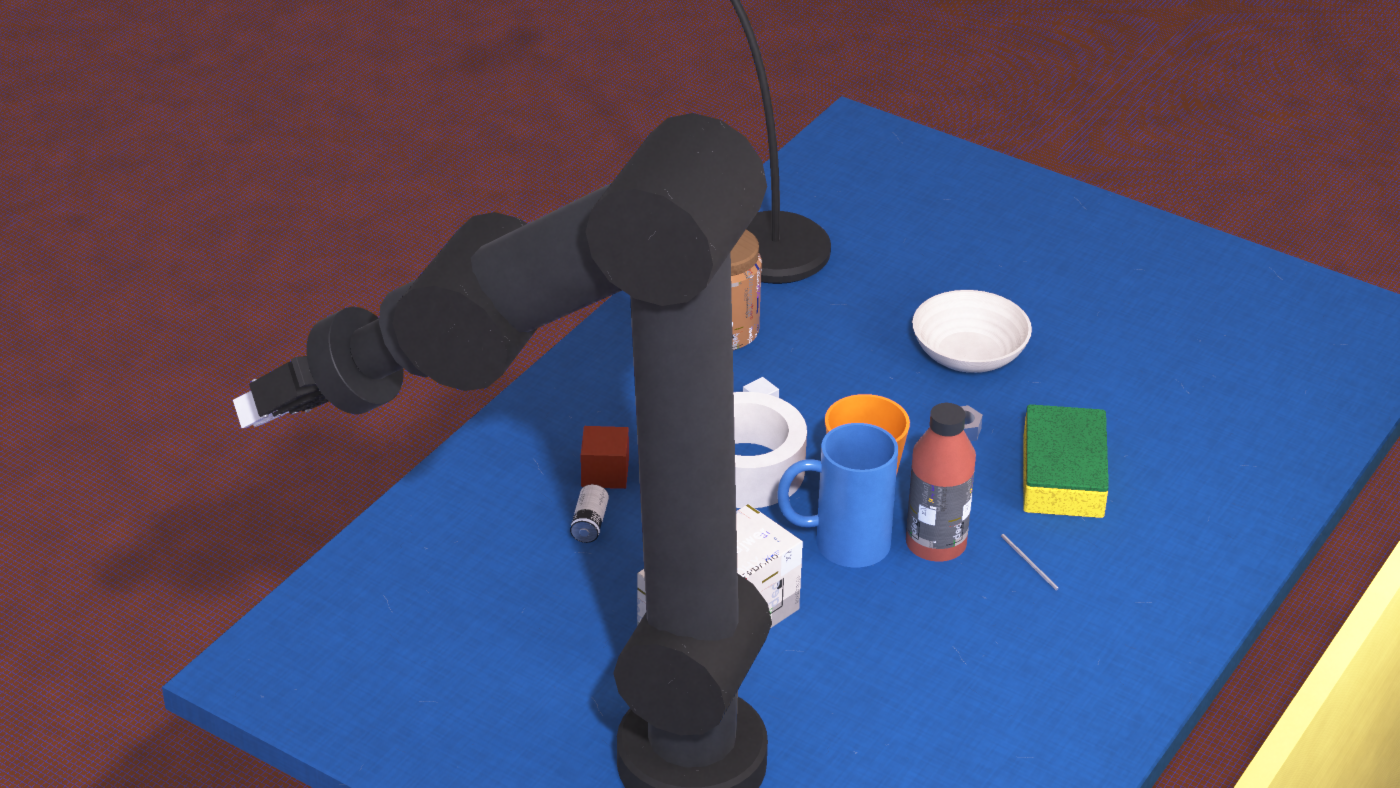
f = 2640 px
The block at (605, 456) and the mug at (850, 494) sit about 0.24 m from each other.
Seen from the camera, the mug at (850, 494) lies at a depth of 2.27 m.
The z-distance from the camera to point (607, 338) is 2.58 m.
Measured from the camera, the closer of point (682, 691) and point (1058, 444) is point (682, 691).
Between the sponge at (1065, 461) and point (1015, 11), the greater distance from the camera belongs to point (1015, 11).
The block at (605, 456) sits 2.38 m from the camera.
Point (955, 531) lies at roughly 2.31 m from the camera.
